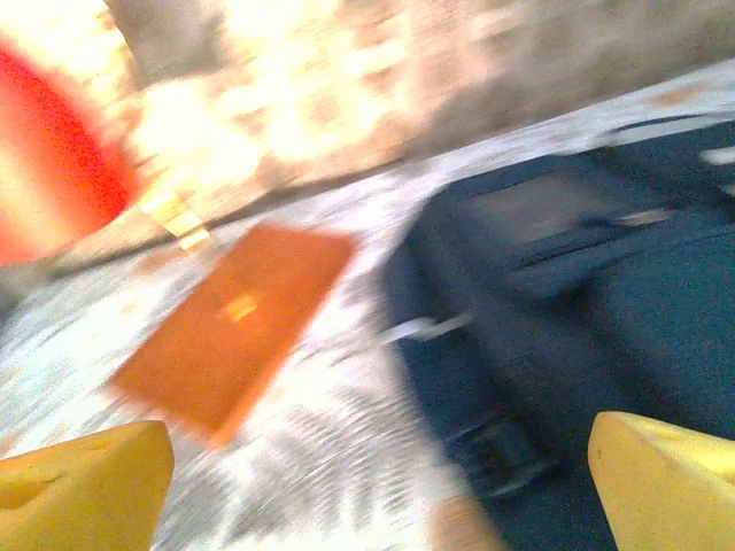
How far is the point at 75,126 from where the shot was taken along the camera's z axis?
234 millimetres

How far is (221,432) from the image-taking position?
0.978 feet

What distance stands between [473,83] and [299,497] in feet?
1.52

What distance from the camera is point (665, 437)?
0.255ft

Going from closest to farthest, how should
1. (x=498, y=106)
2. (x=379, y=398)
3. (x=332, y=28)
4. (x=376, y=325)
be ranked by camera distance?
(x=379, y=398), (x=376, y=325), (x=332, y=28), (x=498, y=106)

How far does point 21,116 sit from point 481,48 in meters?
0.44

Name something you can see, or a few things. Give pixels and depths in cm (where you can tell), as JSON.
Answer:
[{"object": "orange booklet", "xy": [236, 327], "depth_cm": 36.4}, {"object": "bag", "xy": [574, 310]}]

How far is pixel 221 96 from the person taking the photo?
0.46 meters

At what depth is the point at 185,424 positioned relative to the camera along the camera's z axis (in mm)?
305

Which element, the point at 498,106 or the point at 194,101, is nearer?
the point at 194,101

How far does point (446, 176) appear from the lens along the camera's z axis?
1.617 ft

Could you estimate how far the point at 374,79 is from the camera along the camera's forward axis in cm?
48.4

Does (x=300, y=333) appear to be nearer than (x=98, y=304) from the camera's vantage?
Yes

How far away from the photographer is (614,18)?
1.685 ft

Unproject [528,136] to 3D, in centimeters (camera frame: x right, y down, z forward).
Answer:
(18.4, -16.4, 52.1)

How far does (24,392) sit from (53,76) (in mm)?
288

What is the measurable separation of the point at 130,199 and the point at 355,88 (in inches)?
12.07

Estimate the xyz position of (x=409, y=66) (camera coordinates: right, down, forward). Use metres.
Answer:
(0.041, -0.229, 0.485)
